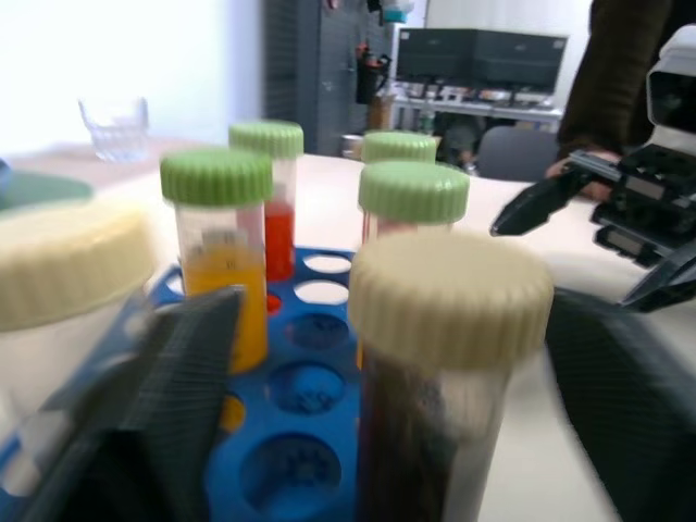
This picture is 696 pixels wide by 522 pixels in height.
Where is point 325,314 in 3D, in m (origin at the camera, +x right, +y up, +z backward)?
(-0.010, -0.023, -0.197)

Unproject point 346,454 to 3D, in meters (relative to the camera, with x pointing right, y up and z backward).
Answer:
(0.000, -0.056, -0.127)

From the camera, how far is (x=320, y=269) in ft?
0.810

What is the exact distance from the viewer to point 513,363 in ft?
0.242

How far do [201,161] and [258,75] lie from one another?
1.085m

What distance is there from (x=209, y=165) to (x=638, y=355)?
0.369 ft

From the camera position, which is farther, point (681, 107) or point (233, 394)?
point (681, 107)

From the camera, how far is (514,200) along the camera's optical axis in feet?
0.820

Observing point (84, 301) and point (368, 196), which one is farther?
point (368, 196)

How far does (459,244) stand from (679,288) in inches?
6.31

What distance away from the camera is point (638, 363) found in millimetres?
64

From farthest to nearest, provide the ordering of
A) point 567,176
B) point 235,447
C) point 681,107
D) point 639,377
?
point 567,176 > point 681,107 > point 235,447 > point 639,377

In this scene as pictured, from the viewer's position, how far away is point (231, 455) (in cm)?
12.4

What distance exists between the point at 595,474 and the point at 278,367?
4.41 inches

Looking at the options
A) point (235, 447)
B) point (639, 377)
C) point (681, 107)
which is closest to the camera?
point (639, 377)

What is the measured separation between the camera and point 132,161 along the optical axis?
0.599 metres

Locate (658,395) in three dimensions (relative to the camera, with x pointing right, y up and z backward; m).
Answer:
(0.044, -0.019, -0.060)

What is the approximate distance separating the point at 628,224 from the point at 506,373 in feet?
0.732

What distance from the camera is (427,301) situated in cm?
6.8

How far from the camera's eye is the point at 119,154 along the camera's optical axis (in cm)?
59.0

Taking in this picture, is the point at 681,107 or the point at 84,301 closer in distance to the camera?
the point at 84,301

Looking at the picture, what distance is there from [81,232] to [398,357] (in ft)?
0.195

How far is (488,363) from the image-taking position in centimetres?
7.1
